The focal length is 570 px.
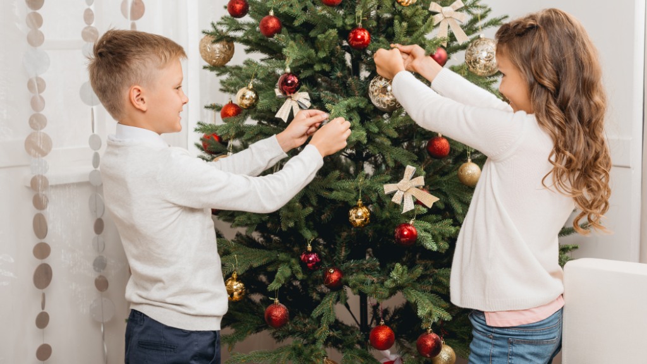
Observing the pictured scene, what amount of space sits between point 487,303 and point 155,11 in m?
1.65

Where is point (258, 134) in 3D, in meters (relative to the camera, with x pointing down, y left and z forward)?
(-0.14, 0.19, 1.68)

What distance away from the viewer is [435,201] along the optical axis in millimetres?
1485

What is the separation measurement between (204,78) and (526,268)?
5.63 ft

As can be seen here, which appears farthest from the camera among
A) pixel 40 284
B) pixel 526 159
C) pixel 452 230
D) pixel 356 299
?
pixel 356 299

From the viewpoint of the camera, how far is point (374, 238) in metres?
1.72

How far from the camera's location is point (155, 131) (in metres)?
1.40

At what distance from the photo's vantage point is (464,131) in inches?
51.7

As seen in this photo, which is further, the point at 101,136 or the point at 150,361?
the point at 101,136

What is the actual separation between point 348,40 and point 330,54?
0.11 m

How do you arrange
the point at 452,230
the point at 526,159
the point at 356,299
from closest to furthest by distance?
the point at 526,159 < the point at 452,230 < the point at 356,299

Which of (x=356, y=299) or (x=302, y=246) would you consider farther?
(x=356, y=299)

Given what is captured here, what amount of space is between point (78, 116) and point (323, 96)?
0.91 metres

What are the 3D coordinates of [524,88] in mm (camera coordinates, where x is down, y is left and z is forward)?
(-219, -469, 1318)

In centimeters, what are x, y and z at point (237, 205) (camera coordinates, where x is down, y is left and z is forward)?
(5, 20, 132)

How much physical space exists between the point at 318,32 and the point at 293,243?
24.7 inches

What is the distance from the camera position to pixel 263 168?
60.3 inches

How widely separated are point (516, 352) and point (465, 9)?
3.12 feet

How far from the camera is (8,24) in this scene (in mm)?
1692

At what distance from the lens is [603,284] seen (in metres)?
1.35

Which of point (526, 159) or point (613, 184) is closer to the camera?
point (526, 159)

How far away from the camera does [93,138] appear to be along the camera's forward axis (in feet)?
6.37

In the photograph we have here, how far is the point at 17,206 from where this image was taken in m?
1.76
